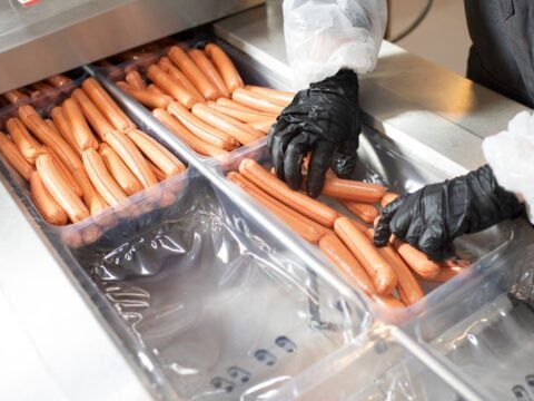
The black rubber glove at (447,213) is how far from the camera? Give it in m. A rough figure will do.
Approx. 1.07 meters

Estimate the distance from the camera to the single sausage at (287,194). Give it in m. A rough figure will do.
Approx. 1.16 meters

